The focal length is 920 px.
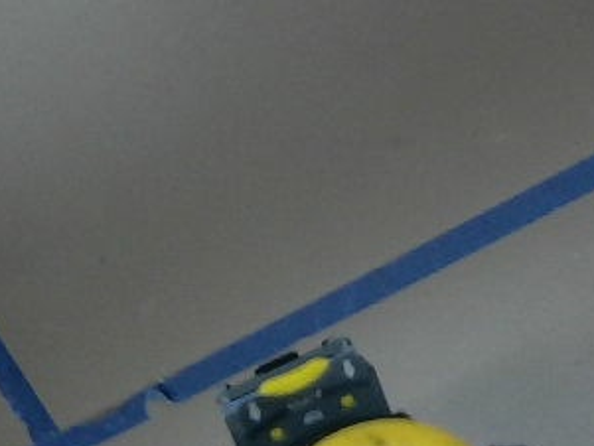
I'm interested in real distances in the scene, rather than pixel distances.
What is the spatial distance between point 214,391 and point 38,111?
0.105m

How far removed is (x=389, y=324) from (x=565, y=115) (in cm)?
8.4

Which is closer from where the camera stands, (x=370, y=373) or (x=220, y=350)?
(x=370, y=373)

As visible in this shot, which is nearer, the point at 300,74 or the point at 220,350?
the point at 300,74

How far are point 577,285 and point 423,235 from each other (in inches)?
1.95

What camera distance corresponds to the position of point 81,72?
281 millimetres

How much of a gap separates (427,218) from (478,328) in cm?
3.9

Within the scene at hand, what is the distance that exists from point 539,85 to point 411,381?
3.97 inches

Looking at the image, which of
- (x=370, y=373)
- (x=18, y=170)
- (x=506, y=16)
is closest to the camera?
(x=370, y=373)

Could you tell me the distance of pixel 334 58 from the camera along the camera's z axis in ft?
0.896

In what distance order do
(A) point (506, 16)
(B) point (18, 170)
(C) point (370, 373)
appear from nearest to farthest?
(C) point (370, 373) → (A) point (506, 16) → (B) point (18, 170)

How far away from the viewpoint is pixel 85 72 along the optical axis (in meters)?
0.281

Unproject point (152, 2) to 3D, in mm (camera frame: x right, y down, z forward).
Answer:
(-43, -66, 274)

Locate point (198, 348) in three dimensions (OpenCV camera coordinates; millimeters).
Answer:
(-32, 40, 299)

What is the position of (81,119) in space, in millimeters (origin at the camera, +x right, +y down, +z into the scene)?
(-67, -32, 285)

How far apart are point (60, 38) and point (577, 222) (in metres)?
0.167

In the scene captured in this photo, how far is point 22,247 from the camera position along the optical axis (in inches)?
11.66

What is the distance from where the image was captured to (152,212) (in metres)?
0.289

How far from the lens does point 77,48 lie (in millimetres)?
279

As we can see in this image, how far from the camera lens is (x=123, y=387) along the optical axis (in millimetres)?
304

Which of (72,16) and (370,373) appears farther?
(72,16)

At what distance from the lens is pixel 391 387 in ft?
0.970

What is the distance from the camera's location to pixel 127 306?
29.8cm
